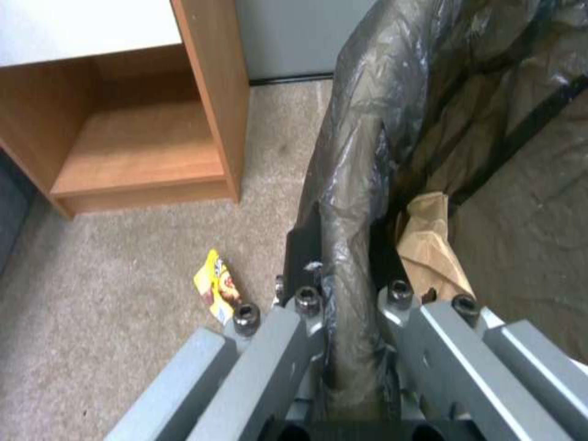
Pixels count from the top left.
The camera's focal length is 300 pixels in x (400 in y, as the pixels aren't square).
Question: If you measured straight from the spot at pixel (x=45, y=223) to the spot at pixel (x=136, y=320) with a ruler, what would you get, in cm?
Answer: Around 32.5 cm.

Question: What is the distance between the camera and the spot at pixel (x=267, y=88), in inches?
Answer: It's roughly 32.4 in from the lens.

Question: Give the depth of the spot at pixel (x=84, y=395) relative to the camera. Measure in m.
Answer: I'd say 0.490 m.

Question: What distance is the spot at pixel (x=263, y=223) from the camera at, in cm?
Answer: The spot at pixel (x=263, y=223) sits about 61.9 cm away.

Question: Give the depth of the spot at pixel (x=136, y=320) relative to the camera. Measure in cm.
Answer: Depth: 54.4 cm.

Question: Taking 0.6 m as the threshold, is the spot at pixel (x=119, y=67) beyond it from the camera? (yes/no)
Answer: Yes.

